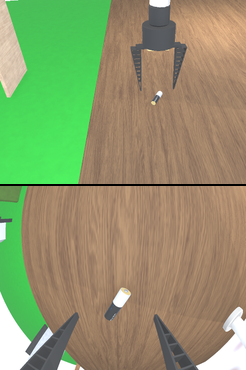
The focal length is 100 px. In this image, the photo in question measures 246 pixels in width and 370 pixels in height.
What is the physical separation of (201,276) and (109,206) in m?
0.15

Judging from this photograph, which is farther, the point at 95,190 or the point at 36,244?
the point at 36,244

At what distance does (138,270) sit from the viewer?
0.11m

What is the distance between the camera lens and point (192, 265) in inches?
4.16

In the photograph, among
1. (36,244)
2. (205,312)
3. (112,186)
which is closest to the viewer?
(112,186)

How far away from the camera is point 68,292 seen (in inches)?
5.07

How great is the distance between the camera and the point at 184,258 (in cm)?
10.3

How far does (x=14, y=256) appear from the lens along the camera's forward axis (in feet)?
3.20

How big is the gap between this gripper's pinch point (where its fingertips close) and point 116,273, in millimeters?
51

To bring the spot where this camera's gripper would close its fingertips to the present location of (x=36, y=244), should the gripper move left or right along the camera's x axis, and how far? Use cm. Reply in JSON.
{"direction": "left", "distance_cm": 12.3}

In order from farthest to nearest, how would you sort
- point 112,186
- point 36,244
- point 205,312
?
1. point 205,312
2. point 36,244
3. point 112,186

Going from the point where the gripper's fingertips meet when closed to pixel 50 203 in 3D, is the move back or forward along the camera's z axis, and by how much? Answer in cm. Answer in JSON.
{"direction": "back", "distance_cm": 1.9}

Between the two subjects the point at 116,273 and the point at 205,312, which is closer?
the point at 116,273

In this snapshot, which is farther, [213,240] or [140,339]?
[140,339]

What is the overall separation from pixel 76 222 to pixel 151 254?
0.10 meters

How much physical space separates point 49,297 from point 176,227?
218 mm

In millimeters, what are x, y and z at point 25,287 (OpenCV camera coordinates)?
(-1836, 178, 1201)

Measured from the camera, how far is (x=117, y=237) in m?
0.10

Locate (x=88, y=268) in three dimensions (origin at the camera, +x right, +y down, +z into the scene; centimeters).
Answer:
(-4.2, -1.1, 11.4)

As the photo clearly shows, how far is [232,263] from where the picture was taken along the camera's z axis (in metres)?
0.10

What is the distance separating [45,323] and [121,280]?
2486mm

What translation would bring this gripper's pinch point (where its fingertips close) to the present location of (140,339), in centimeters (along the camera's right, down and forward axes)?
(4.2, 7.8, 6.6)

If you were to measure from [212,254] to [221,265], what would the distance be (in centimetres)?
3.5

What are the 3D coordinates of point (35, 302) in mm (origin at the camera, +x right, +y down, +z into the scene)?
(-1694, 471, 1314)

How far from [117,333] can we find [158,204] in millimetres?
202

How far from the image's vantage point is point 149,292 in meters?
0.12

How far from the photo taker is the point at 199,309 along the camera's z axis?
0.13 meters
